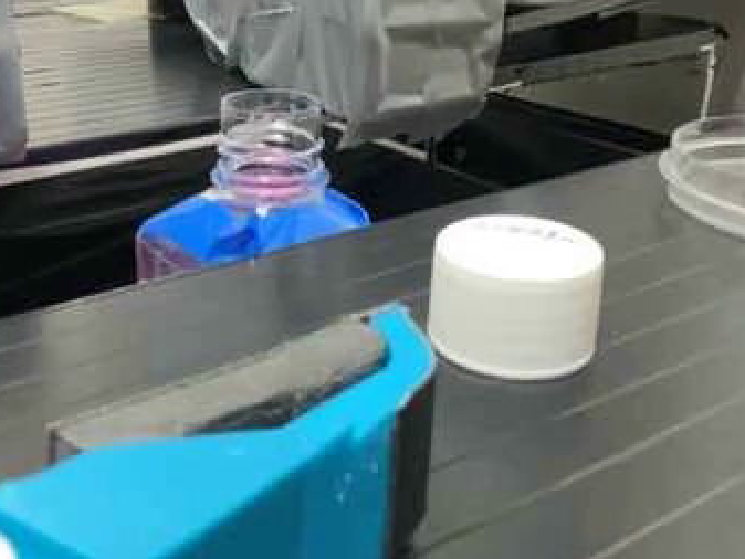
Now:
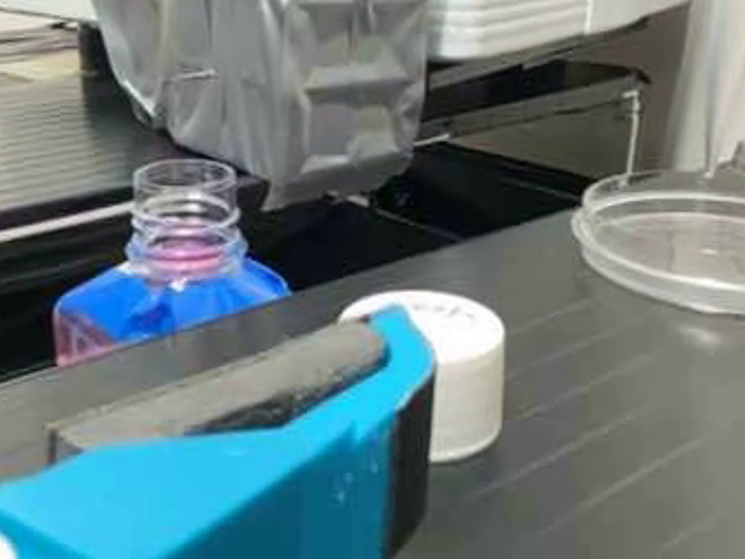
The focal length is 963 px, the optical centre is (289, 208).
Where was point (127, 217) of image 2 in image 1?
[211, 147]
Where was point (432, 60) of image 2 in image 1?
[511, 3]
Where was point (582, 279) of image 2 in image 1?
[668, 217]
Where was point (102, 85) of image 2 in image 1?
[171, 27]
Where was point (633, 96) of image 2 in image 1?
[710, 49]
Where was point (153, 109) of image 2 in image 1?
[227, 48]
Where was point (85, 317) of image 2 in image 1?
[168, 242]
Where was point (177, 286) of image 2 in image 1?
[262, 211]
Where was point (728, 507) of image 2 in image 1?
out of view
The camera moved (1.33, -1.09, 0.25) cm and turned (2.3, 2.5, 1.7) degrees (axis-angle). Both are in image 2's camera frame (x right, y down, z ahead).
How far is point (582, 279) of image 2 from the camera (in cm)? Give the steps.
Same point in image 1: (668, 217)
Lens distortion: small
Without the rotation = (668, 217) rotated by (-2.3, -2.5, -1.7) degrees = (621, 245)
Disparity in x = 621 - 582 = 39 px
Pixels from centre = 621 - 289 = 332 px
Depth = (focal length * move right - pixels from centre * move ahead) / disparity = (963 * 1.33 - 332 * 0.25) / 39 = (1280.79 - 83) / 39 = 1197.79 / 39 = 30.7 cm
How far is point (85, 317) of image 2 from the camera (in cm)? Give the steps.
Same point in image 1: (168, 242)
Lens distortion: small
Without the rotation = (168, 242) rotated by (-2.3, -2.5, -1.7) degrees = (126, 285)
Disparity in x = 126 - 85 = 41 px
Pixels from centre = 126 - 289 = -163 px
Depth = (focal length * move right - pixels from centre * move ahead) / disparity = (963 * 1.33 - (-163) * 0.25) / 41 = (1280.79 - (-40.75)) / 41 = 1321.54 / 41 = 32.2 cm
